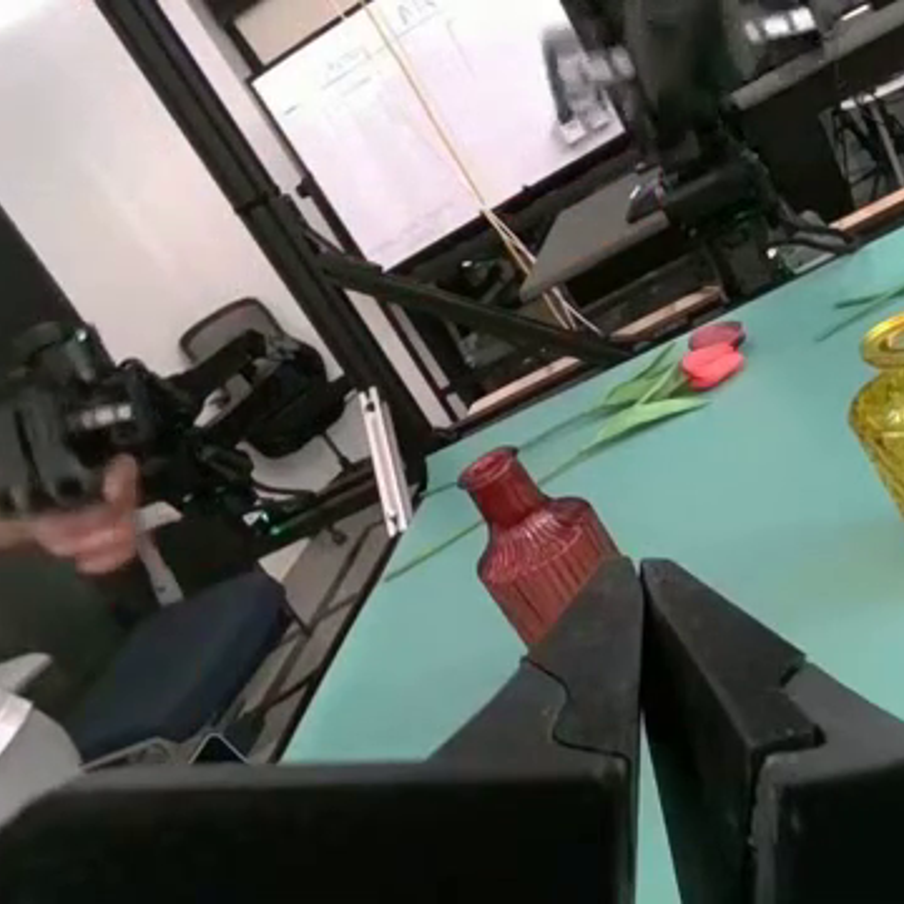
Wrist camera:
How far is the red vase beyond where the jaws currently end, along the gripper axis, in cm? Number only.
20.6
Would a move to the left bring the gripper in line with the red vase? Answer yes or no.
Yes.
